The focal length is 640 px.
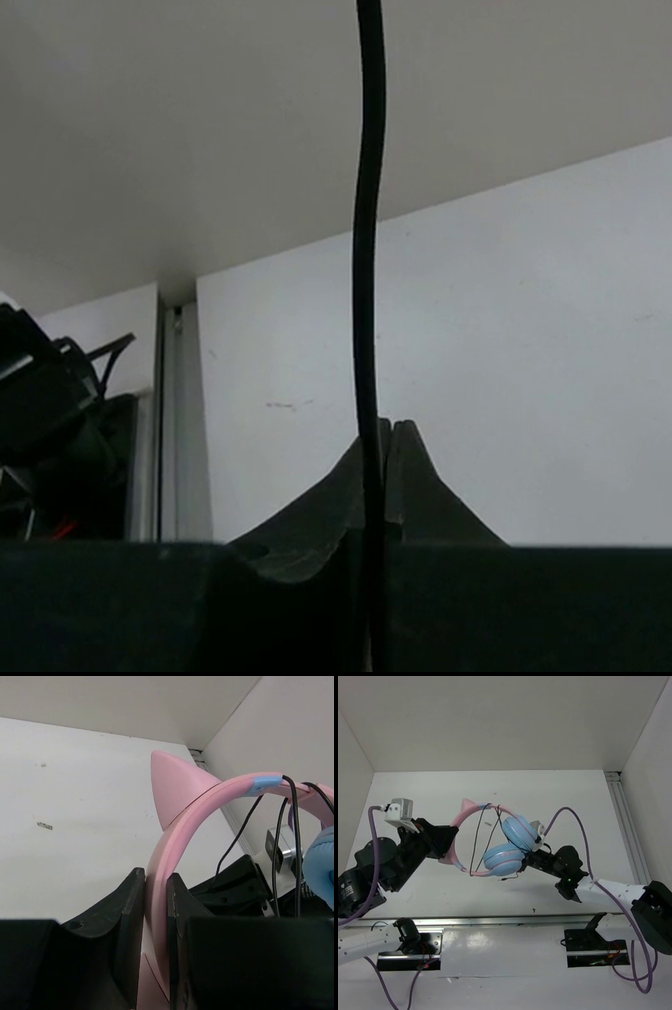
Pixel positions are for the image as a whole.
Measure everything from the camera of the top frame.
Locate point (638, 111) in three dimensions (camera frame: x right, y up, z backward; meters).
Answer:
(0.363, 0.271, -0.732)

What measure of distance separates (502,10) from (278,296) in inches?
14.71

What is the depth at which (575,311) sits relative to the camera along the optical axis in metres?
0.532

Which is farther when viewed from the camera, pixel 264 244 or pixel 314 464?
pixel 264 244

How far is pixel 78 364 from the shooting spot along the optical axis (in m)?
0.442

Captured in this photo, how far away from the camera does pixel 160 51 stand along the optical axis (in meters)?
0.611

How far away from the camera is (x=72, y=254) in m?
0.699

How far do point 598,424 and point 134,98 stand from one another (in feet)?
1.662

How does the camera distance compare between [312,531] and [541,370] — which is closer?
[312,531]

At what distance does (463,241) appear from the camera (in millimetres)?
668

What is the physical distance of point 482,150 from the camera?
72.3 cm

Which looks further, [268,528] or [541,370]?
[541,370]

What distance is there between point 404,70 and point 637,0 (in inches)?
10.64

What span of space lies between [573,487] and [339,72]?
46.9cm

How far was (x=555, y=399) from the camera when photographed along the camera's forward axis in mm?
459

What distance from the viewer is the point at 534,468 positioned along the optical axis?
1.358 ft

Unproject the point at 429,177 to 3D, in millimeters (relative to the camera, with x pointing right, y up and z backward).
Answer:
(107, 181, -730)

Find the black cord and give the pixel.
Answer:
(368, 212)
